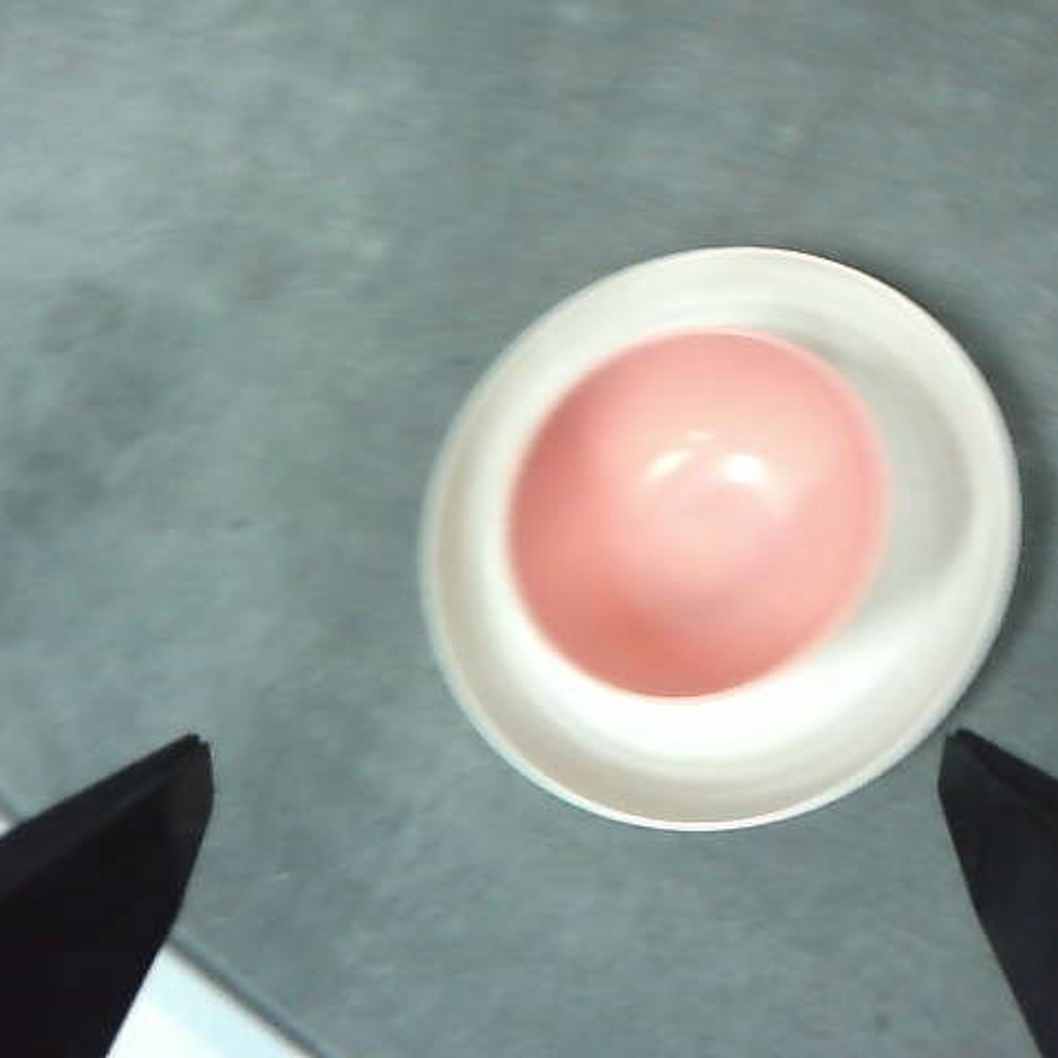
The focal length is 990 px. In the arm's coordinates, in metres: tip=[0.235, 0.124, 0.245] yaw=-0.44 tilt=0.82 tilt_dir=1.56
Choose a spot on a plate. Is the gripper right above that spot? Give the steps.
Plate: pixel (481, 609)
Going straight down, the gripper lands at: (858, 845)
Error right in the picture ≈ -0.125 m
Error up in the picture ≈ 0.083 m
Picture right, in the arm's axes = (cos(yaw), sin(yaw)) = (cos(-0.44), sin(-0.44)) = (0.905, -0.426)
Picture up, in the arm's axes = (-sin(yaw), cos(yaw)) = (0.426, 0.905)
Move = error right * picture right + error up * picture up = -0.125 * (0.905, -0.426) + 0.083 * (0.426, 0.905) = (-0.078, 0.128) m
Goal = tip + move = (0.235, 0.124) + (-0.078, 0.128) = (0.157, 0.252) m
Length of the move = sqrt((-0.078)^2 + 0.128^2) = 0.150 m
Lined up (within 0.02 m)? 0.150 >= 0.02, so no
